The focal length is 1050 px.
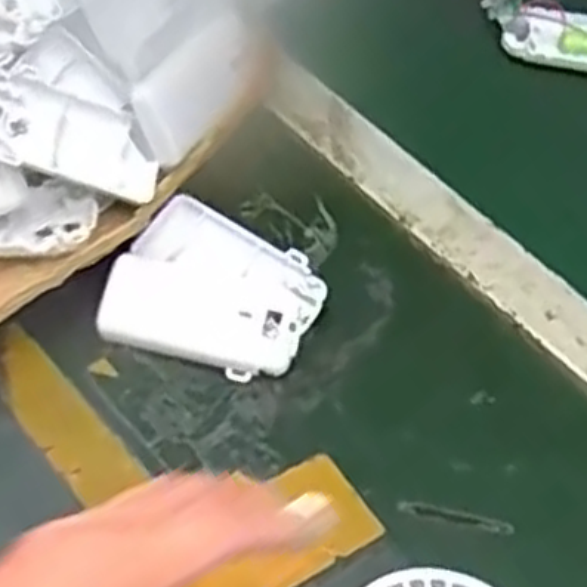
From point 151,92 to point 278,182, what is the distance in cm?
8.9

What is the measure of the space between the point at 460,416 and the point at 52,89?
0.25 meters

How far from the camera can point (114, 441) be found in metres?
0.47

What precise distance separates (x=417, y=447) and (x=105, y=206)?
0.19 metres

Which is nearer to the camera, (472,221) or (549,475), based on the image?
(549,475)

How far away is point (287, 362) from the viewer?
1.625ft

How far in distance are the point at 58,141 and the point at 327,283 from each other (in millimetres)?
150

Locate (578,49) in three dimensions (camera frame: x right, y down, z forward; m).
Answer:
(0.178, -0.154, 0.670)

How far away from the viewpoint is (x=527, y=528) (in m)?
0.48

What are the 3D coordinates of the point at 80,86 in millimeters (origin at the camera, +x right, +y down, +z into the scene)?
(-104, -102, 502)

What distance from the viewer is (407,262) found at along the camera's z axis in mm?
553

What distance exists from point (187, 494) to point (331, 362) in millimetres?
197

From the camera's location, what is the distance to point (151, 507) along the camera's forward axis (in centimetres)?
31.8

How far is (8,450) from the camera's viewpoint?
1.480 feet

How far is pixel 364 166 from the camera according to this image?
0.59m

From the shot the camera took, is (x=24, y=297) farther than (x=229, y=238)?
No

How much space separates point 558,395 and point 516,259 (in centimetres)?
7.7

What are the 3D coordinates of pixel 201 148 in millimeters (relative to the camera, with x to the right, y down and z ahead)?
(-46, -73, 519)

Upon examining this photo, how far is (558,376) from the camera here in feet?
1.72

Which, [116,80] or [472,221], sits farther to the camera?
[472,221]

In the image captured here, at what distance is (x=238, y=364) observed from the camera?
1.609ft
